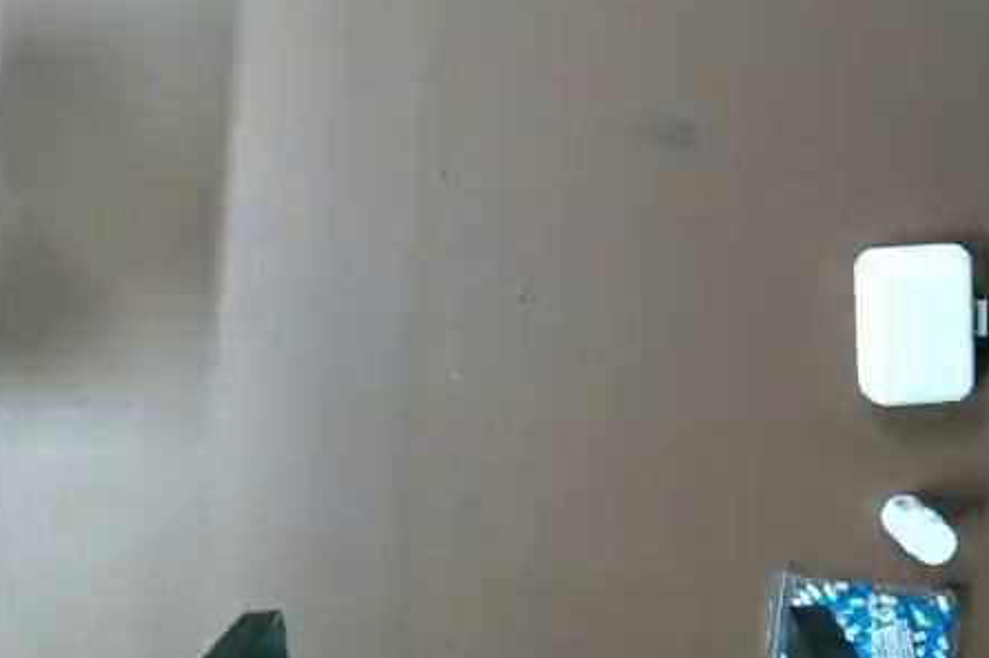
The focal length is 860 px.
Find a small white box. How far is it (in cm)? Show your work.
Location: (914, 302)
Edges: (917, 247), (922, 404)
Size in the image = sqrt((922 - 917)^2 + (404 - 247)^2) = 157 px
Real size ≈ 10.6 cm
Depth = focal length * real size / size in the image = 860 * 10.6 / 157 = 58.1 cm
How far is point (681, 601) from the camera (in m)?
0.63
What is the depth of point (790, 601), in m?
0.62
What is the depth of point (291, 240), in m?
0.59
